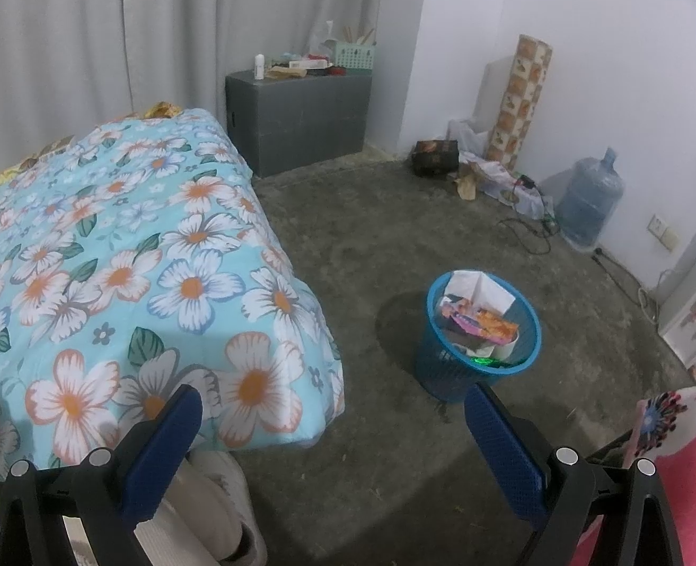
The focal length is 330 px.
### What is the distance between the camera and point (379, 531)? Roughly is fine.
0.48 m

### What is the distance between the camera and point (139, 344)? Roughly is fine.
0.17 m

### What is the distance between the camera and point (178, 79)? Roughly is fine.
0.94 m

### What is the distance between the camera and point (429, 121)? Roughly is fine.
1.47 m

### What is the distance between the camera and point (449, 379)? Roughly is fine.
0.62 m

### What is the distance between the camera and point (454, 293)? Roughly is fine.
0.64 m

